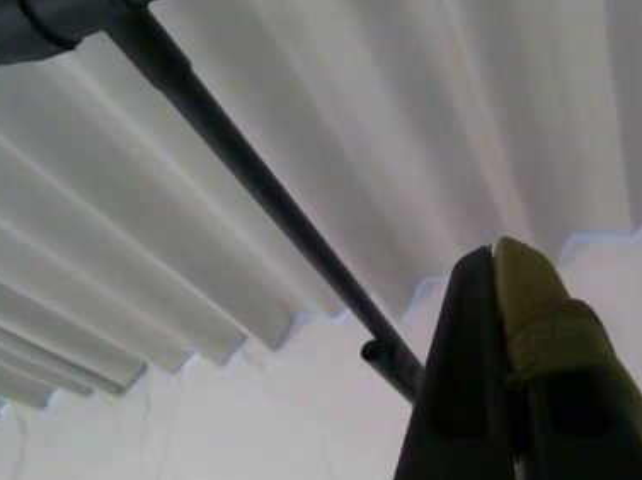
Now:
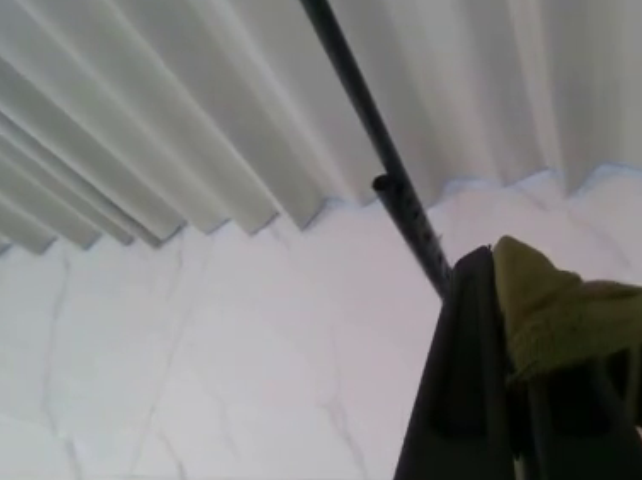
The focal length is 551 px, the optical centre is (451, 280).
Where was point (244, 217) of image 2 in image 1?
[210, 347]
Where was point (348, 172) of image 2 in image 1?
[311, 287]
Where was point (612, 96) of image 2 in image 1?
[570, 171]
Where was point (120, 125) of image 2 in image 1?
[62, 280]
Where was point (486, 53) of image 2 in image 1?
[438, 153]
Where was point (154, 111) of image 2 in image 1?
[97, 262]
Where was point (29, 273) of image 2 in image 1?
out of view
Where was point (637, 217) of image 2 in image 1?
[617, 282]
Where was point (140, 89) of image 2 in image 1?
[79, 243]
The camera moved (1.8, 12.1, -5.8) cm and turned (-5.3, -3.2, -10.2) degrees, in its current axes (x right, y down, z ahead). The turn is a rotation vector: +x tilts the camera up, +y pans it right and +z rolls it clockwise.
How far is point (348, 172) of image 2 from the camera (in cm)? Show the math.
Same point in image 1: (311, 287)
Lens distortion: small
Corrected for the turn = (311, 287) rotated by (5.3, 3.2, 10.2) degrees = (348, 214)
Shift in y = 214 - 172 = 42 px
Pixels from centre = 214 - 280 = -66 px
Depth = (focal length * move down - pixels from centre * move ahead) / shift = (551 * 12.1 - (-66) * (-5.8)) / 42 = (6667.1 - 382.8) / 42 = 6284.3 / 42 = 149.6 cm
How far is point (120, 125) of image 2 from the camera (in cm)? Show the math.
Same point in image 1: (62, 280)
Lens distortion: too large to triangulate
Estimated depth ≈ 138.9 cm
